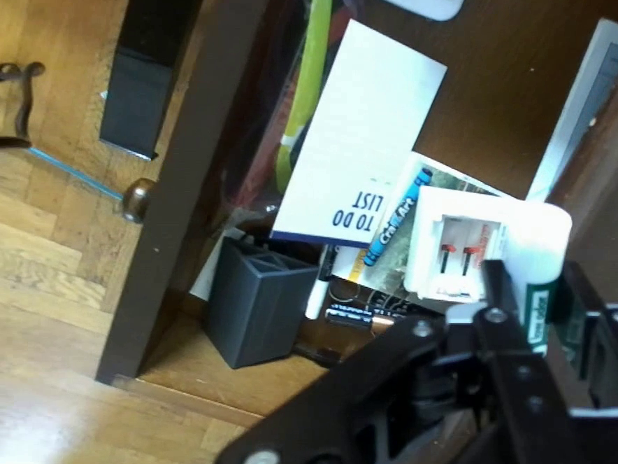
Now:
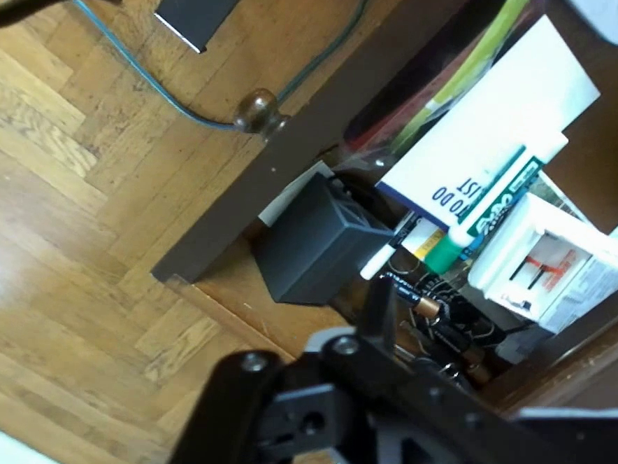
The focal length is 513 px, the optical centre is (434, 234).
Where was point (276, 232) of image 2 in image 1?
[213, 303]
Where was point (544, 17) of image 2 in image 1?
[351, 22]
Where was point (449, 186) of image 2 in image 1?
[344, 207]
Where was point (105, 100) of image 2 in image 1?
[93, 231]
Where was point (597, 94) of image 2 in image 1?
[451, 71]
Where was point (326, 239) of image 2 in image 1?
[249, 295]
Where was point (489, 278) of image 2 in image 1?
[422, 278]
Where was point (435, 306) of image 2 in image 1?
[390, 321]
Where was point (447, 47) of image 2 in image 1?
[270, 84]
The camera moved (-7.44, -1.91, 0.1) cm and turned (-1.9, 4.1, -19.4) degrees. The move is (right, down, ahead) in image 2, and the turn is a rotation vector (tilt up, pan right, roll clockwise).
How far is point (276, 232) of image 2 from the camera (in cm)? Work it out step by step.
Same point in image 1: (213, 303)
Lens distortion: small
With the camera's turn undone = (213, 303) rotated by (1.9, -4.1, 19.4) degrees = (161, 202)
Shift in x = 161 - 276 = -115 px
Pixels from centre = 161 - 434 = -273 px
Depth = (focal length · move right - pixels from centre · move ahead) / shift = (513 · (-7.44) - (-273) · 0.1) / (-115) = (-3816.72 - (-27.3)) / (-115) = -3789.42 / (-115) = 33.0 cm
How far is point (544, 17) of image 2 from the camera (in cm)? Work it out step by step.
Same point in image 1: (351, 22)
Lens distortion: small
With the camera's turn undone = (351, 22) rotated by (1.9, -4.1, 19.4) degrees = (392, -22)
Shift in x = 392 - 544 = -152 px
Pixels from centre = 392 - 434 = -42 px
Depth = (focal length · move right - pixels from centre · move ahead) / shift = (513 · (-7.44) - (-42) · 0.1) / (-152) = (-3816.72 - (-4.2)) / (-152) = -3812.52 / (-152) = 25.1 cm
